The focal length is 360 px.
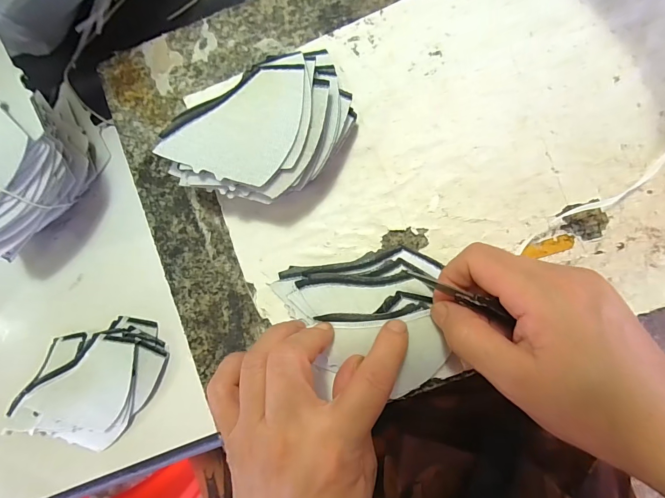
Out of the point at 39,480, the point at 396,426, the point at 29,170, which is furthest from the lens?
the point at 396,426

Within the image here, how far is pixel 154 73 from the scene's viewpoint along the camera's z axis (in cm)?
26.2

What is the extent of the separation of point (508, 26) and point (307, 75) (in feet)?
0.478

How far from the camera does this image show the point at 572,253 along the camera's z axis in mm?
237

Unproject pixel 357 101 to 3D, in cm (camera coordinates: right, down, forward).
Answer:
(1.7, -10.2, 25.0)

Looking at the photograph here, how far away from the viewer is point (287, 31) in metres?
0.256

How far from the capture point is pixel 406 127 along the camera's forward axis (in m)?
0.247

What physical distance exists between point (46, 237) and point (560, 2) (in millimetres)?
419

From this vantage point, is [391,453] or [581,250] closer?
[581,250]

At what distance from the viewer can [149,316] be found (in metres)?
0.291

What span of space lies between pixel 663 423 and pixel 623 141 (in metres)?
0.176

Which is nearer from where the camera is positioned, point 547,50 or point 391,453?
point 547,50

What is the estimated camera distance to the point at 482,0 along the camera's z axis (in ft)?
0.803

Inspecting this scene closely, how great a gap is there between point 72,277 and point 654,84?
0.446 metres

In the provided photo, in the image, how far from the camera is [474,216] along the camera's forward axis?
0.793ft

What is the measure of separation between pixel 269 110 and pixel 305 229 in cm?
8.3

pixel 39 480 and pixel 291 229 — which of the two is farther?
pixel 39 480

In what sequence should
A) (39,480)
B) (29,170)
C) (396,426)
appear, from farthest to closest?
(396,426)
(39,480)
(29,170)

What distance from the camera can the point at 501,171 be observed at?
0.242 metres

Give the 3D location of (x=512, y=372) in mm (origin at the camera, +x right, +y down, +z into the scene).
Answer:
(84, 58, 169)

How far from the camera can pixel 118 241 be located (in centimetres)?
30.0

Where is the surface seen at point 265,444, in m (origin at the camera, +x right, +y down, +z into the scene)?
(-0.034, 0.098, 0.182)

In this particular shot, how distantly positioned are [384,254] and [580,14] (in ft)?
0.674
